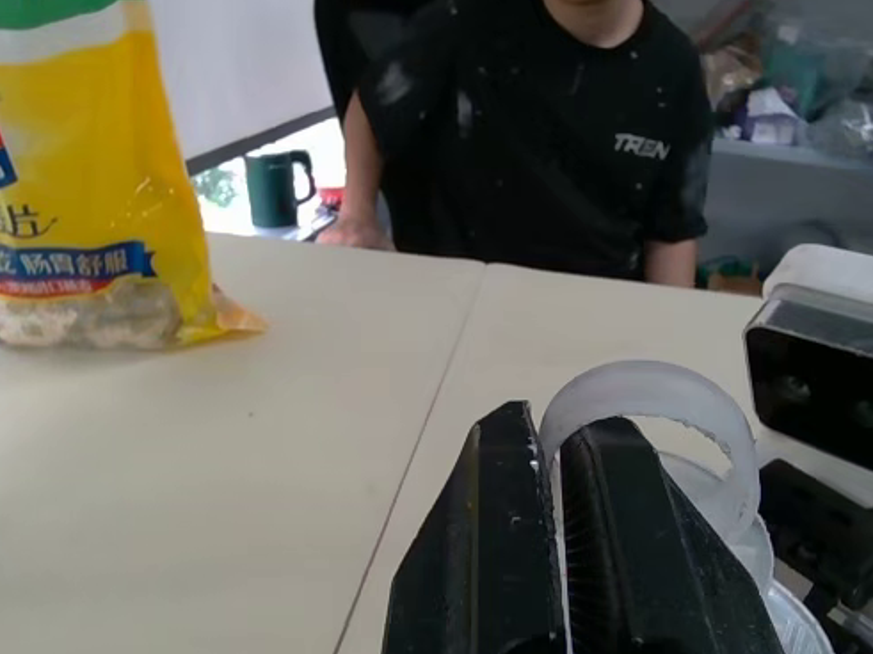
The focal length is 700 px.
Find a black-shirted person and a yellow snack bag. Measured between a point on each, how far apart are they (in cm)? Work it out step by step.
Black-shirted person: at (527, 109), depth ≈ 92.6 cm
Yellow snack bag: at (40, 155), depth ≈ 41.8 cm
Difference in the image plane ≈ 39.8 cm
Depth difference = 92.6 - 41.8 = 50.8 cm
Distance = √(difference in the image plane² + depth difference²) = √(39.8² + 50.8²) = 64.5 cm
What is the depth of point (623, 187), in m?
0.978
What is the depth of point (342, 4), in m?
1.041
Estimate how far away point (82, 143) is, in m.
0.428
